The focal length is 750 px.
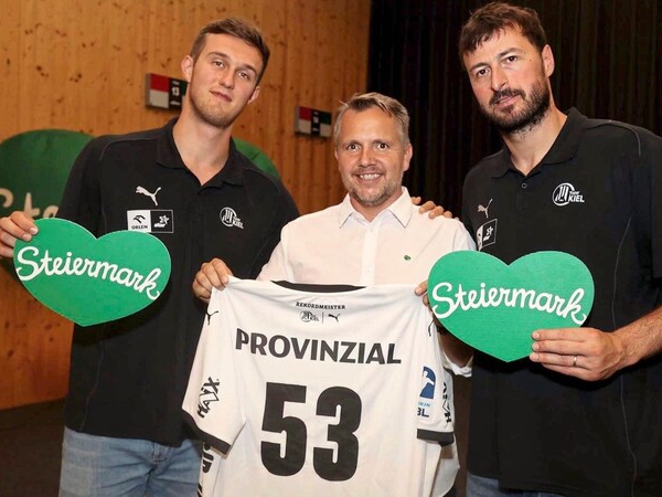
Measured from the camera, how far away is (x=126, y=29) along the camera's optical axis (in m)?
6.14

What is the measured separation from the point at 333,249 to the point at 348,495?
2.22ft

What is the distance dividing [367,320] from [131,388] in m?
0.69

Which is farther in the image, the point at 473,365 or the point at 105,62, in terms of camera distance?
the point at 105,62

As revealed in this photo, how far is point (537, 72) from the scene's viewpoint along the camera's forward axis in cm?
189

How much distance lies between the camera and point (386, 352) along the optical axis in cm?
196

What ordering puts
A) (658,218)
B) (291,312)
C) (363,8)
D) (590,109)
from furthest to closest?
(363,8)
(590,109)
(291,312)
(658,218)

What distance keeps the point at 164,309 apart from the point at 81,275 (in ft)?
0.82

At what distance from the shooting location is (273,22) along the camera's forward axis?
24.3 ft

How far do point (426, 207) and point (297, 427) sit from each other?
28.6 inches

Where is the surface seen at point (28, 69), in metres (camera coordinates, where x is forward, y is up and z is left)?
(5.50, 1.29, 2.17)

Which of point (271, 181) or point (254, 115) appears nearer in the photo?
point (271, 181)

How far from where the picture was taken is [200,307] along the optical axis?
2169mm

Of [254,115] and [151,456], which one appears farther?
[254,115]

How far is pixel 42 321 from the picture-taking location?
18.7 ft

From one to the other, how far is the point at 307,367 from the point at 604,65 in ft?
20.4

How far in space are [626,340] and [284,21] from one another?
659 centimetres

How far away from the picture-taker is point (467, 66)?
6.55 feet

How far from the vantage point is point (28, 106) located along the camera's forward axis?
5.51 m

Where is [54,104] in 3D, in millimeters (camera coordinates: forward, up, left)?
(5674, 1070, 2049)

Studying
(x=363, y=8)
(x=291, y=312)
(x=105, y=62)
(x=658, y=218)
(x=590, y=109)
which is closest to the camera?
(x=658, y=218)

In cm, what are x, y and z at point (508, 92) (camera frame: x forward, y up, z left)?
(187, 40, -45)

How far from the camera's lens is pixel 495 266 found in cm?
166
